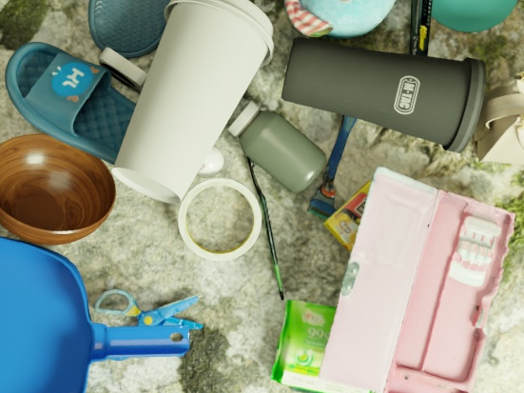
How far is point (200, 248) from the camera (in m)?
0.98
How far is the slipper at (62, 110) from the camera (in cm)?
99.8
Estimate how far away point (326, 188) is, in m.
1.00
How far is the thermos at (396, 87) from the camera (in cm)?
97.0
